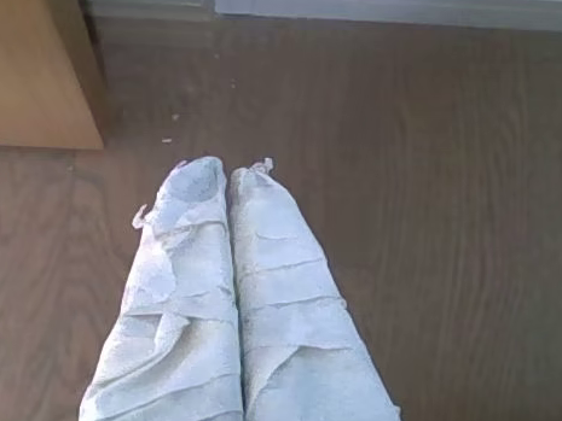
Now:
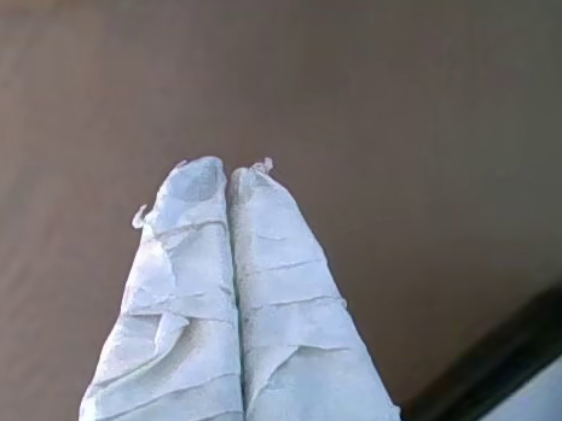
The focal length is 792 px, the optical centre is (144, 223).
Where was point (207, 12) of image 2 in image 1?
[244, 150]
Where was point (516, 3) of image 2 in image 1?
[550, 137]
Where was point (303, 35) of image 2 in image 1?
[340, 170]
